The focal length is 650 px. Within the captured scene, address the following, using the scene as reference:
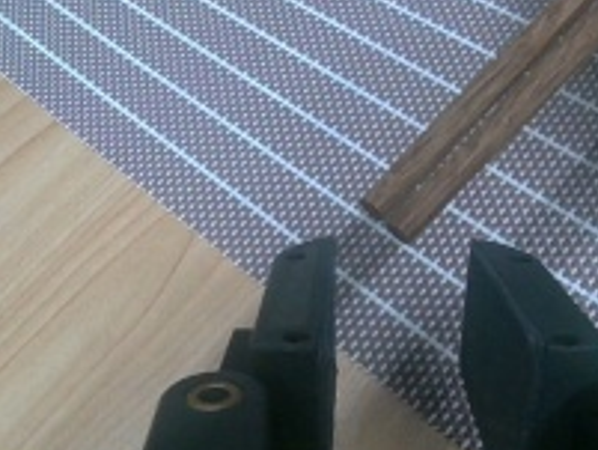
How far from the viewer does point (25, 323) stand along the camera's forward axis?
14.6 cm

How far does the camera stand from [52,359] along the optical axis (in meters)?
0.14

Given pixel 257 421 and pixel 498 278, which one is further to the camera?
pixel 498 278

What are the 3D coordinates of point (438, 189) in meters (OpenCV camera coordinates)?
(0.022, -0.006, 0.103)

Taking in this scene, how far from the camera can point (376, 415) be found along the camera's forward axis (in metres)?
0.12

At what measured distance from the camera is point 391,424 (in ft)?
0.38

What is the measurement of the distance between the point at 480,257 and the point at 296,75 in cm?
8.4

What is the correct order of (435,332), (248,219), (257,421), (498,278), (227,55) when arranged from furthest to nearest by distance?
(227,55) → (248,219) → (435,332) → (498,278) → (257,421)

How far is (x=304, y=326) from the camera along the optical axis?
0.08 meters

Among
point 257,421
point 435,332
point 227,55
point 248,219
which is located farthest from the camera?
point 227,55

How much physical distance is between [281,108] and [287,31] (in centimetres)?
2.4

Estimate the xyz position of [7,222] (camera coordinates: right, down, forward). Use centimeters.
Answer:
(-7.0, 0.0, 16.1)

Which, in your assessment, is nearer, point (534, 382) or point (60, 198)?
point (534, 382)

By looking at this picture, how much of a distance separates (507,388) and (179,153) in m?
0.10

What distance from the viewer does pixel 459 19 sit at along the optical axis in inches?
6.25

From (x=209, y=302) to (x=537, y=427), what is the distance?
80mm

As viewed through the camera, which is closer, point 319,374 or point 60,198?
point 319,374

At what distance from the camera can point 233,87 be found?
0.540 feet

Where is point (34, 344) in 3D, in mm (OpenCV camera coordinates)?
(-57, 26, 143)

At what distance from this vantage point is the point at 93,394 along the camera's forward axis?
0.440 ft

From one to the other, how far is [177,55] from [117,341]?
0.08 metres

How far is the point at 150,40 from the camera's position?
0.588 feet
